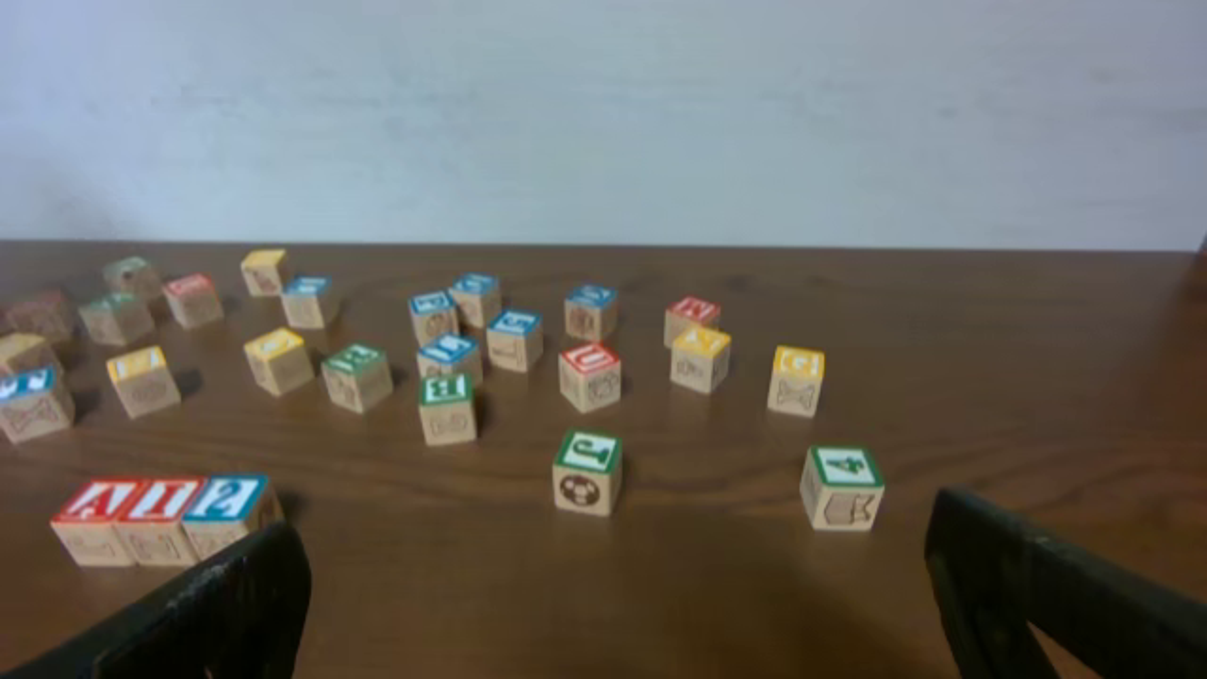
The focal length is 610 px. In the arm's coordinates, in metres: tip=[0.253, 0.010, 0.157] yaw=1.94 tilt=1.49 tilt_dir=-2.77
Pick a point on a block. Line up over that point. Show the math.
Block: at (840, 480)
Going straight down, the gripper lands: below the image
Gap right in the image ≈ 0.119 m
Gap up in the image ≈ 0.162 m
Image right, in the arm's axes = (cos(yaw), sin(yaw)) = (cos(1.94), sin(1.94)) = (-0.361, 0.933)
Image up, in the arm's axes = (-sin(yaw), cos(yaw)) = (-0.933, -0.361)
Move = gap right × image right + gap up × image up = 0.119 × (-0.361, 0.933) + 0.162 × (-0.933, -0.361) = (-0.194, 0.053) m
New position = tip + move = (0.253, 0.010) + (-0.194, 0.053) = (0.059, 0.063) m
Distance to move = √((-0.194)² + 0.053²) = 0.201 m
Lined up before moving (within 0.02 m)? 0.201 ≥ 0.02, so no
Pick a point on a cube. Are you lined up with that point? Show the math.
Cube: at (359, 378)
Going straight down, the gripper lands: below the image
Gap right in the image ≈ -0.151 m
Gap up in the image ≈ 0.257 m
Image right, in the arm's axes = (cos(yaw), sin(yaw)) = (cos(1.94), sin(1.94)) = (-0.361, 0.933)
Image up, in the arm's axes = (-sin(yaw), cos(yaw)) = (-0.933, -0.361)
Move = gap right × image right + gap up × image up = -0.151 × (-0.361, 0.933) + 0.257 × (-0.933, -0.361) = (-0.185, -0.234) m
New position = tip + move = (0.253, 0.010) + (-0.185, -0.234) = (0.068, -0.224) m
Distance to move = √((-0.185)² + (-0.234)²) = 0.298 m
Lined up (within 0.02 m)? 0.298 ≥ 0.02, so no
